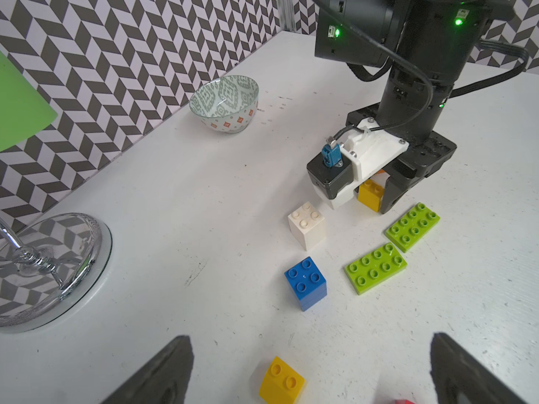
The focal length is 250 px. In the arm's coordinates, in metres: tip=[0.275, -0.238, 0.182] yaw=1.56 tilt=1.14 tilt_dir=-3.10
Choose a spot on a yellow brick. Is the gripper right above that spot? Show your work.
Yellow brick: at (282, 383)
Spot straight below the gripper: (318, 377)
Error right in the image ≈ -0.029 m
Error up in the image ≈ -0.004 m
Image right, in the arm's axes = (cos(yaw), sin(yaw)) = (cos(1.56), sin(1.56)) = (0.011, 1.000)
Image up, in the arm's axes = (-sin(yaw), cos(yaw)) = (-1.000, 0.011)
Move = error right * image right + error up * image up = -0.029 * (0.011, 1.000) + (-0.004) * (-1.000, 0.011) = (0.004, -0.029) m
New position = tip + move = (0.275, -0.238) + (0.004, -0.029) = (0.279, -0.267) m
Length of the move = sqrt(0.004^2 + (-0.029)^2) = 0.029 m
Lined up (within 0.02 m)? 0.029 >= 0.02, so no
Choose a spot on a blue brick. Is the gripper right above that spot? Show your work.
Blue brick: at (304, 277)
Spot straight below the gripper: (318, 377)
Error right in the image ≈ -0.006 m
Error up in the image ≈ 0.073 m
Image right, in the arm's axes = (cos(yaw), sin(yaw)) = (cos(1.56), sin(1.56)) = (0.011, 1.000)
Image up, in the arm's axes = (-sin(yaw), cos(yaw)) = (-1.000, 0.011)
Move = error right * image right + error up * image up = -0.006 * (0.011, 1.000) + 0.073 * (-1.000, 0.011) = (-0.073, -0.005) m
New position = tip + move = (0.275, -0.238) + (-0.073, -0.005) = (0.202, -0.243) m
Length of the move = sqrt((-0.073)^2 + (-0.005)^2) = 0.073 m
Lined up (within 0.02 m)? 0.073 >= 0.02, so no
